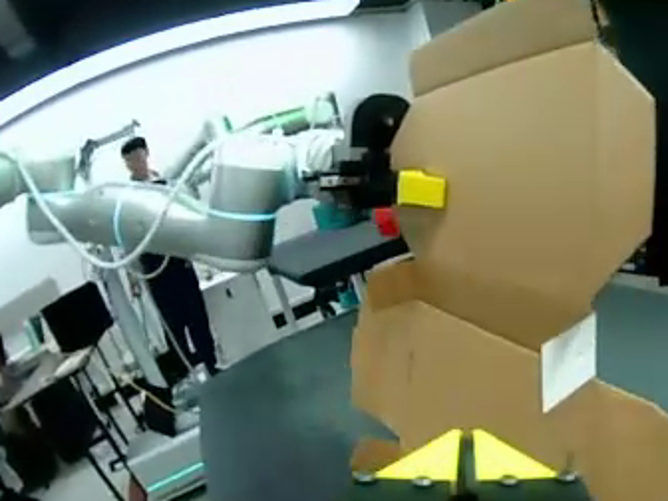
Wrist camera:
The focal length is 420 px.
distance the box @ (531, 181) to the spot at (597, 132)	0.05 metres.
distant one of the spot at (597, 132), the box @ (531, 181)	The box @ (531, 181).
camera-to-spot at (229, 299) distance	2.90 metres.
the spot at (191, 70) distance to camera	3.03 metres.
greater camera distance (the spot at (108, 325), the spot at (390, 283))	The spot at (108, 325).
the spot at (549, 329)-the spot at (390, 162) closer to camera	The spot at (549, 329).
